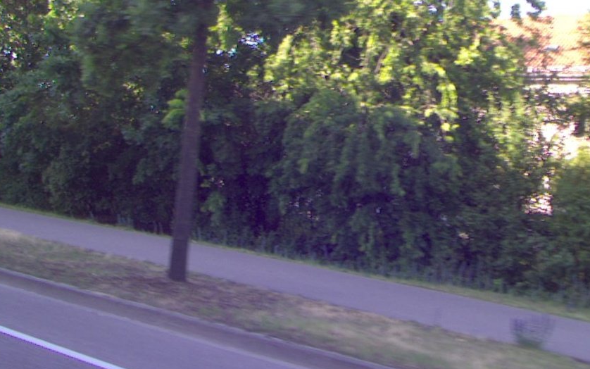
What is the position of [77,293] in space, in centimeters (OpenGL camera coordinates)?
(-249, -121, -818)

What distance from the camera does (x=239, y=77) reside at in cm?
1823

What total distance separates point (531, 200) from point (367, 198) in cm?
435

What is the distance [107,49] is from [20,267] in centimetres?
323

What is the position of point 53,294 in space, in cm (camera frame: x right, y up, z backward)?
(-283, -125, -836)

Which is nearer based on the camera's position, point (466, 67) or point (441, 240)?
point (441, 240)

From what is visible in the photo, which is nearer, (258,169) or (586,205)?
(586,205)

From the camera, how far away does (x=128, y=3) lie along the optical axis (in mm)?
8729

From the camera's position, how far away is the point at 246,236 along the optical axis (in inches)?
723

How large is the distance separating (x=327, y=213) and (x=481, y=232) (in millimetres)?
4135

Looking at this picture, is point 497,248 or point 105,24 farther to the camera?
point 497,248

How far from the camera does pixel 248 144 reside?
68.9 feet

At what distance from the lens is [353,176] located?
53.4 ft

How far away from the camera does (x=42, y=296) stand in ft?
27.6

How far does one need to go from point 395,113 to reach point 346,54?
281 cm

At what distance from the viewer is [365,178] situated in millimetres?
14570

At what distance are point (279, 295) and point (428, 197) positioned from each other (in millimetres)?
7189

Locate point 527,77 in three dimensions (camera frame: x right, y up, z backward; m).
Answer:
(6.79, 3.01, -19.89)

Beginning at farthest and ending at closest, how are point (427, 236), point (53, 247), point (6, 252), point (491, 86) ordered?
point (491, 86) > point (427, 236) > point (53, 247) > point (6, 252)

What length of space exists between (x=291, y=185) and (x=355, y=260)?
7.43 feet

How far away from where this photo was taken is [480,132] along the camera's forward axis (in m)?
16.6

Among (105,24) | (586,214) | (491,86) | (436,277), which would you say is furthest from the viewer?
(491,86)

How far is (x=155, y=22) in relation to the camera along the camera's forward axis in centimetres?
842
